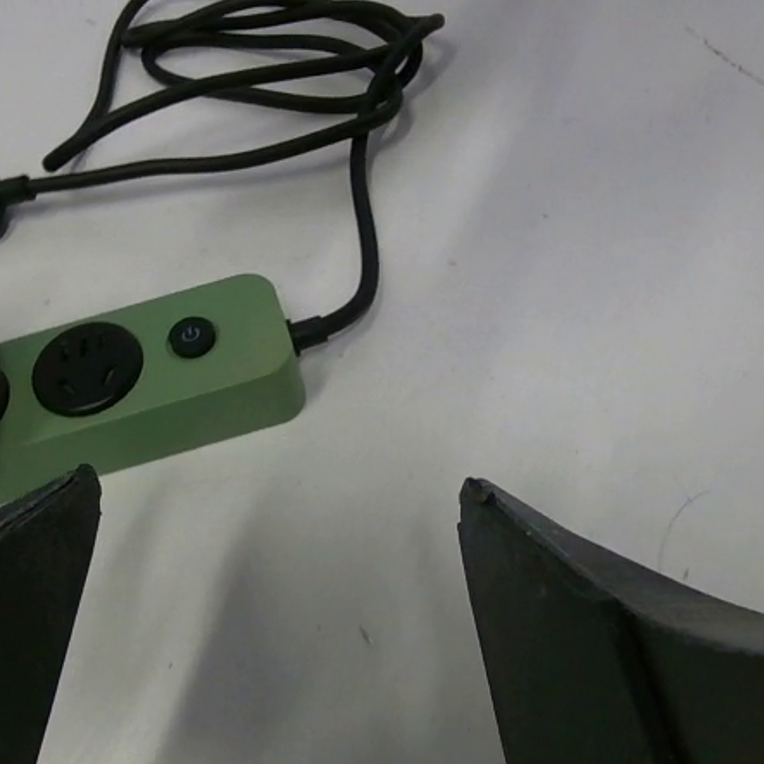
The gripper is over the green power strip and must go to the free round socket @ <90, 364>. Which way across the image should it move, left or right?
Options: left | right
left
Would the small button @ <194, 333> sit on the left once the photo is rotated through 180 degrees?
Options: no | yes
no
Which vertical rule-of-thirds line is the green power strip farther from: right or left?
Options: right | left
right
